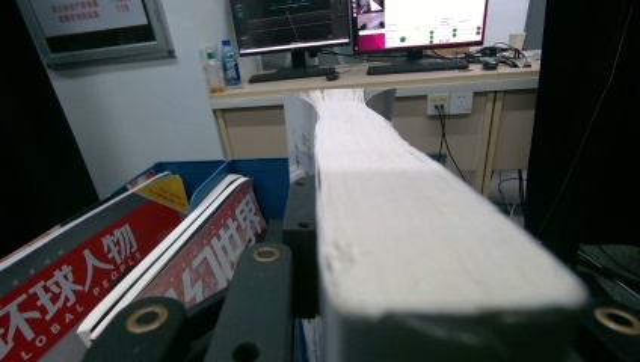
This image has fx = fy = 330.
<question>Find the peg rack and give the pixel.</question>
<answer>The camera can't see the peg rack from here.</answer>
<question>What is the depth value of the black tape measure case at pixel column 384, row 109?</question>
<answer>I can't see the black tape measure case here.</answer>
